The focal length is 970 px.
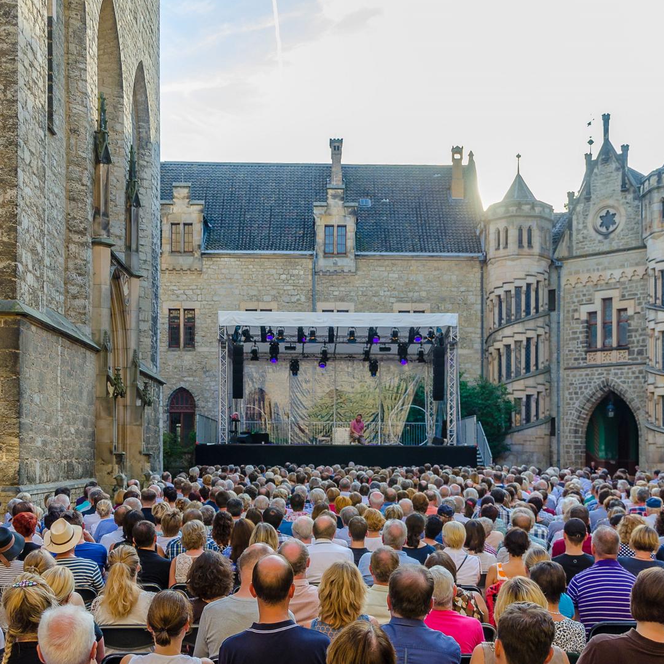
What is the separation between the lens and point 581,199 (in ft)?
111

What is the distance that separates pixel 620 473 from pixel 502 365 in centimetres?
1662

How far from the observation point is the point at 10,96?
42.9 feet

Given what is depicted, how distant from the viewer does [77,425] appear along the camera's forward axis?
641 inches

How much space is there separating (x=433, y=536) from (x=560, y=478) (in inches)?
376

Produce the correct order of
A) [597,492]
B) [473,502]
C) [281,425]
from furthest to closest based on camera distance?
[281,425], [597,492], [473,502]

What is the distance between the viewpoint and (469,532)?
25.1 ft

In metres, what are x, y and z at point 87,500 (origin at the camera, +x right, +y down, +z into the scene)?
(-2.96, 2.04, 11.77)

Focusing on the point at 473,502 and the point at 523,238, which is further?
the point at 523,238

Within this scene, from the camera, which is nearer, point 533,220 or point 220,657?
point 220,657

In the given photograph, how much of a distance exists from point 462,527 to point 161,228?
30542 millimetres

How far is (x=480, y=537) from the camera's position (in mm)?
7628

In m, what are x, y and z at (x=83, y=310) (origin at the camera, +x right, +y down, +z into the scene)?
(-4.45, -0.38, 17.43)

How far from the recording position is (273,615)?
13.9 ft

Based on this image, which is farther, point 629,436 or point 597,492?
point 629,436

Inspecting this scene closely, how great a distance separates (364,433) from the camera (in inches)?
1185

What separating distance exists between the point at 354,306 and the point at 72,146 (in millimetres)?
19942

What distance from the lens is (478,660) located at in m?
4.25

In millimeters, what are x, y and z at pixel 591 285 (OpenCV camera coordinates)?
(8958, -1592, 33579)

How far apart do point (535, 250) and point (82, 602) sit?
30924 millimetres

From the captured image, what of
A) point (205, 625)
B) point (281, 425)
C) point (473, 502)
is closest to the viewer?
point (205, 625)

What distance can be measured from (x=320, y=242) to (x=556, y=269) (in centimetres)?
873

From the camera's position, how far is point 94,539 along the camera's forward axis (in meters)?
9.01
